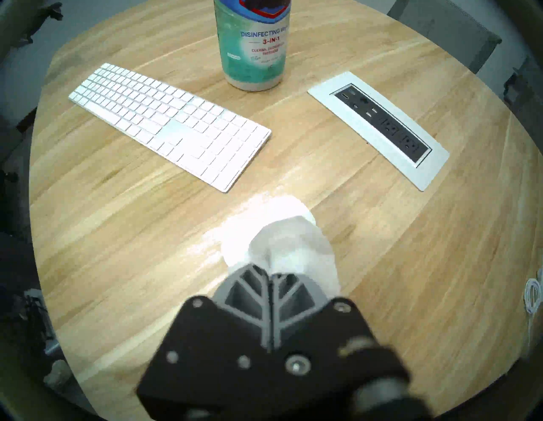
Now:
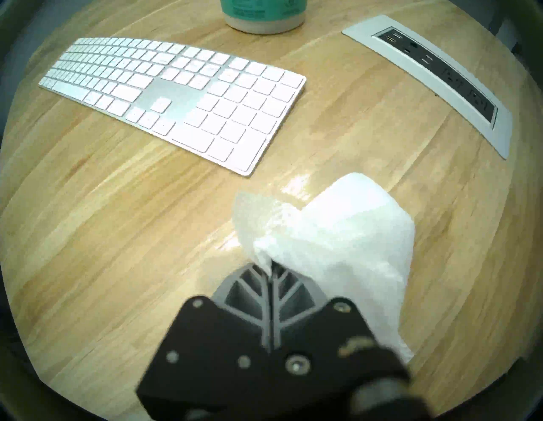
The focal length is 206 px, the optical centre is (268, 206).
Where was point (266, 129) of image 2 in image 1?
[240, 164]
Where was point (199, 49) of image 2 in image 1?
[203, 100]
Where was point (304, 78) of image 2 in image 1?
[269, 131]
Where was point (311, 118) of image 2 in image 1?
[270, 159]
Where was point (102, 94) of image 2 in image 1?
[131, 123]
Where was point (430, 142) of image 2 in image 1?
[350, 178]
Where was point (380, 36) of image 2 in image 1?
[337, 94]
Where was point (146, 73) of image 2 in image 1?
[165, 113]
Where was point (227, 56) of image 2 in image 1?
[222, 109]
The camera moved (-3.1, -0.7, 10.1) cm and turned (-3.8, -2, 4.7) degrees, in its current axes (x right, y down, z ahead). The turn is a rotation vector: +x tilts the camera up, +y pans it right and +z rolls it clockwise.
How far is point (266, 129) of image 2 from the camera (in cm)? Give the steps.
In image 1: (240, 164)
Lens distortion: small
Without the rotation = (240, 164) rotated by (3.8, 2, -4.7) degrees = (243, 152)
Disparity in x = 243 − 266 = -23 px
Pixels from centre = 243 − 268 = -25 px
Depth = (focal length × move right − pixels from centre × move ahead) ÷ disparity = (206 × (-3.1) − (-25) × 10.1) ÷ (-23) = (-638.6 − (-252.5)) ÷ (-23) = -386.1 ÷ (-23) = 16.8 cm
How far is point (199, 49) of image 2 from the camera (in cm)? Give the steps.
In image 1: (203, 100)
Lens distortion: too large to triangulate
Estimated depth ≈ 19.9 cm
